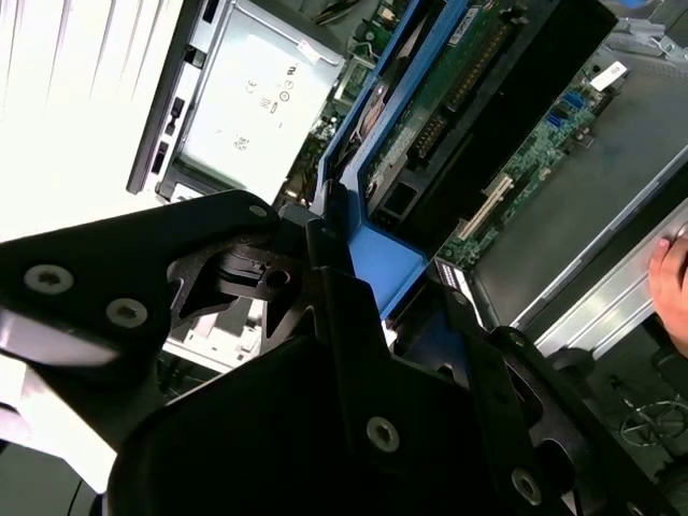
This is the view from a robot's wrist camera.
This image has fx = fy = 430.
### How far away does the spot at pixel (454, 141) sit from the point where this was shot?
Roughly 116 millimetres.

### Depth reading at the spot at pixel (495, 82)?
Roughly 107 millimetres.

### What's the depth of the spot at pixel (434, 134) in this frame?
Roughly 120 millimetres.

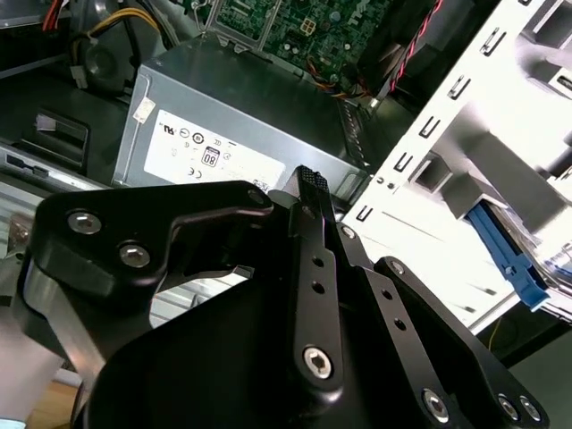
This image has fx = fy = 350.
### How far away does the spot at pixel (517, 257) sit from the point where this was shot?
Roughly 286 millimetres.

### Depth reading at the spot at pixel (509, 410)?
Roughly 76 millimetres.

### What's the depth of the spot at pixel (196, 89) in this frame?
Roughly 190 millimetres.

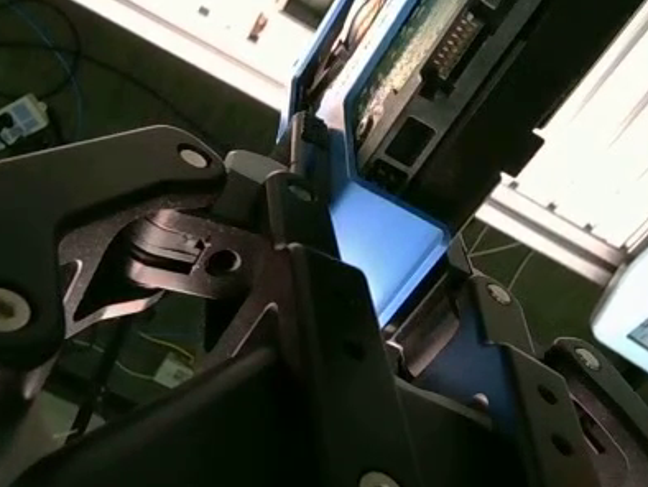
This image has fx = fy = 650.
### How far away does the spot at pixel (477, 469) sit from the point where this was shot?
Roughly 88 millimetres.

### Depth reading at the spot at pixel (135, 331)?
Roughly 1684 millimetres.

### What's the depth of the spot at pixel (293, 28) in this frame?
Roughly 472 millimetres.

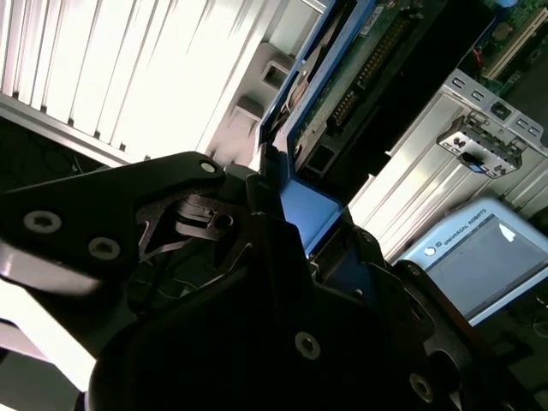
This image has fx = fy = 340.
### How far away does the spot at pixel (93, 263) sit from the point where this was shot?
Roughly 65 millimetres.

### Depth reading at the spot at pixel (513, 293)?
Roughly 621 millimetres.

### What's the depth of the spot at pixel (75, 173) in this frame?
Roughly 1447 millimetres.

